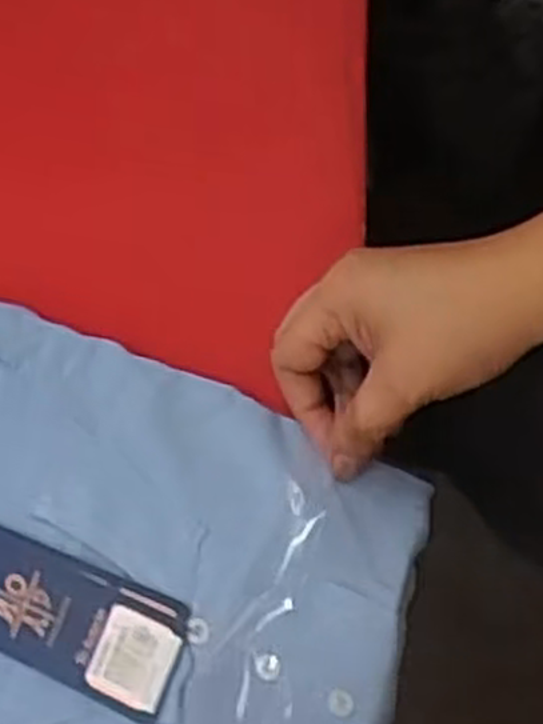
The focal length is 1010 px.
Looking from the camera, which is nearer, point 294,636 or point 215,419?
point 294,636

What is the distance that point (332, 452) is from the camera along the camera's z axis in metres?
0.477

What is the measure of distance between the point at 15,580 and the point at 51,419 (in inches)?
2.94

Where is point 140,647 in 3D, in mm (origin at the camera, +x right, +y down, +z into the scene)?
(-56, 120, 447)

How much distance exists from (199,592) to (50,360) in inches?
5.29

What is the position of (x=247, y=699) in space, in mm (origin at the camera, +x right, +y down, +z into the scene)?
(-11, 137, 439)

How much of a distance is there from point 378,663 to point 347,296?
0.502ft

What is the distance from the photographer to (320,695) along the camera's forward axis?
17.21 inches

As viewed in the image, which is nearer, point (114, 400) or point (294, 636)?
point (294, 636)

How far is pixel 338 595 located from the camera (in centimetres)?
44.7

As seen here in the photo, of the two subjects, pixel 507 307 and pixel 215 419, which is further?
pixel 215 419

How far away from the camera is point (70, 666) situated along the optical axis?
44.9cm

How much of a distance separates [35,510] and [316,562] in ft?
0.419

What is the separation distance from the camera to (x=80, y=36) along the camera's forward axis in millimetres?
606

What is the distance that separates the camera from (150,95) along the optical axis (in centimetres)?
61.7

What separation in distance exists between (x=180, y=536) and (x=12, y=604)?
7.9 cm

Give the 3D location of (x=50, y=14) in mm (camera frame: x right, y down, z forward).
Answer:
(-138, -216, 601)

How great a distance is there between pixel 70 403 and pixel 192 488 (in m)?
0.074

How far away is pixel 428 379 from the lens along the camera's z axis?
44.3cm

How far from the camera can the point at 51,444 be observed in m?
0.479

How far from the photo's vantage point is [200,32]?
2.006 feet
